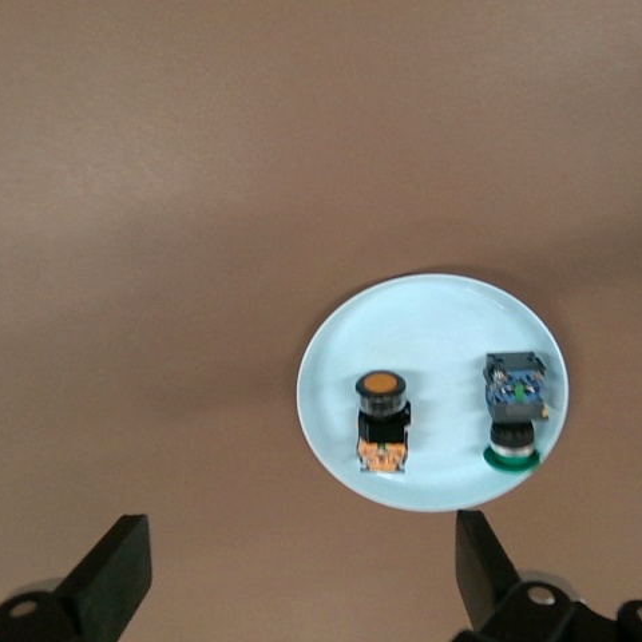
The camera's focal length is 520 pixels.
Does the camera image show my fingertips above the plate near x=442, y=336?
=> no
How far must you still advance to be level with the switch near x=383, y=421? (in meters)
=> 0.185
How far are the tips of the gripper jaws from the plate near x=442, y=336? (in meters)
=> 0.213
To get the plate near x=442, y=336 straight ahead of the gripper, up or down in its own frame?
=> up
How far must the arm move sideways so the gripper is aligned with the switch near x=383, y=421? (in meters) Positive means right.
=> +0.040
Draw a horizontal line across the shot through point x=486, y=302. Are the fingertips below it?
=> yes
